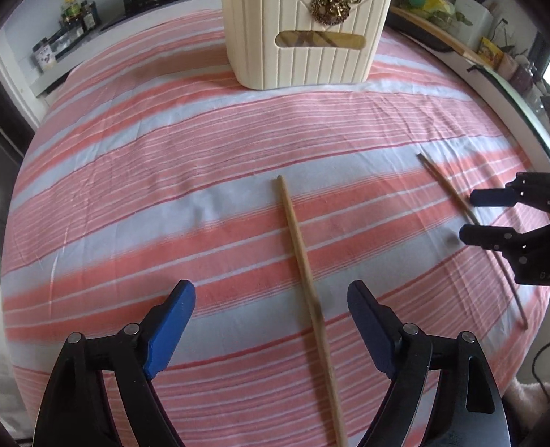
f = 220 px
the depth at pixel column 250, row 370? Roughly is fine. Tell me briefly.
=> Somewhere near 10cm.
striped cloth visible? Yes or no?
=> yes
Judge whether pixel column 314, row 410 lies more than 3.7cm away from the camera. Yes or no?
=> yes
